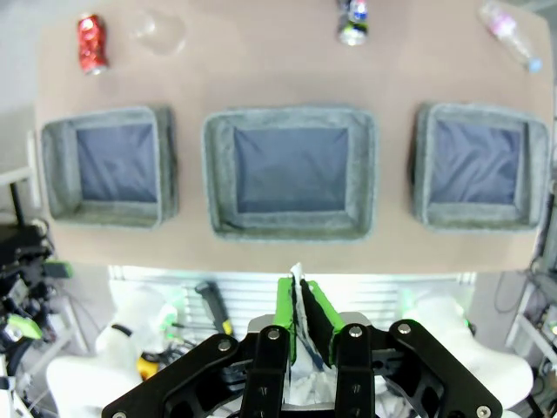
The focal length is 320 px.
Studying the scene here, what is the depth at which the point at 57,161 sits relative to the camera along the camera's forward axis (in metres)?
0.574

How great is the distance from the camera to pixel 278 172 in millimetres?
584

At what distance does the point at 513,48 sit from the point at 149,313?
1060 millimetres

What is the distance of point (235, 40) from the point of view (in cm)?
51.9

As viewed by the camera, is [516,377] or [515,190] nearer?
[516,377]

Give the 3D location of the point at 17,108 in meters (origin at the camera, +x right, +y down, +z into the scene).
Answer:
(-1.691, -0.713, 1.507)

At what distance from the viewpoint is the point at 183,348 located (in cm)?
88.9

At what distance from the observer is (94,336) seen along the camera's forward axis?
1.928 meters

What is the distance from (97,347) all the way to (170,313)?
0.800ft

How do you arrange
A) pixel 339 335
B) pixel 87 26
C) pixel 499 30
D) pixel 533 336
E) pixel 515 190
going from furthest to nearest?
pixel 533 336 → pixel 515 190 → pixel 87 26 → pixel 499 30 → pixel 339 335

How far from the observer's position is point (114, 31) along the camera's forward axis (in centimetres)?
52.3

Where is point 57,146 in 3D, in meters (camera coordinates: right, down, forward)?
(-0.472, -0.152, 0.565)

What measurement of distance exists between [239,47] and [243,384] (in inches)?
22.10

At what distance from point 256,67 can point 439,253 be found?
52.0cm

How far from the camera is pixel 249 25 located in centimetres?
50.9

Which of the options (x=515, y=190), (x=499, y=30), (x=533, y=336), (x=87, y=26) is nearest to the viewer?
(x=499, y=30)

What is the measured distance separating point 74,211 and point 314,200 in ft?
1.744

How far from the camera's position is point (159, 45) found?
52.9 centimetres

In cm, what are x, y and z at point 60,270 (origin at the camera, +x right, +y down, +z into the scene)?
(-25.1, 6.2, 31.0)

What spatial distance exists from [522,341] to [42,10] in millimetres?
3806

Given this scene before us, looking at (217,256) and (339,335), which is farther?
(217,256)

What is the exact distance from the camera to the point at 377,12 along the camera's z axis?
0.479m
